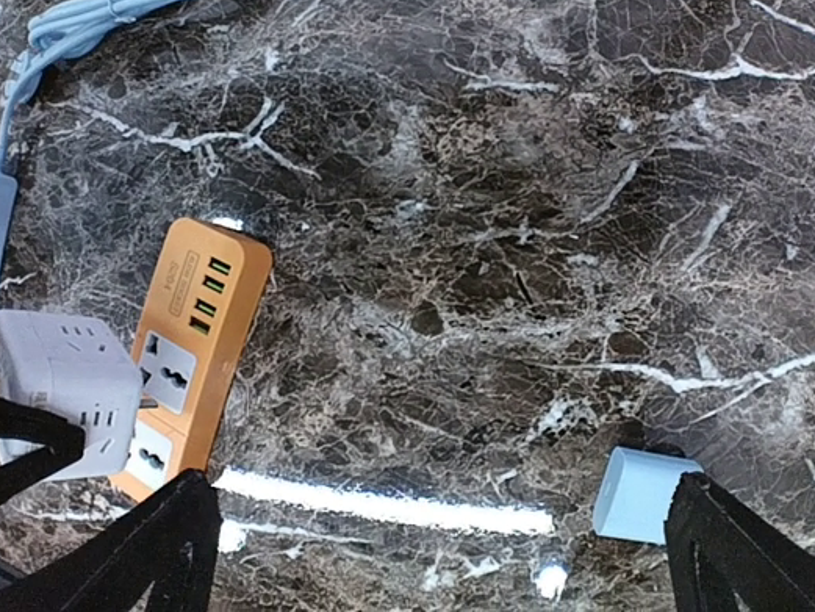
Seen from the camera, the orange socket strip seen at (210, 279) lies at a depth of 24.3 cm.
With the gripper as reference, the orange socket strip seen at (210, 279) sits to the left.
